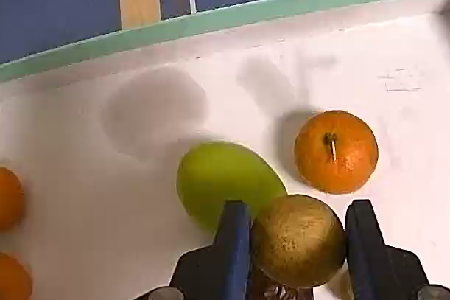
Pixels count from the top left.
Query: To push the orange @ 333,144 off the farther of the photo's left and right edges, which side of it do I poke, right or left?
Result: Right.
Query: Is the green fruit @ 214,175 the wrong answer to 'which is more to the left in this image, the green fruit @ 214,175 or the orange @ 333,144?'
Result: No.
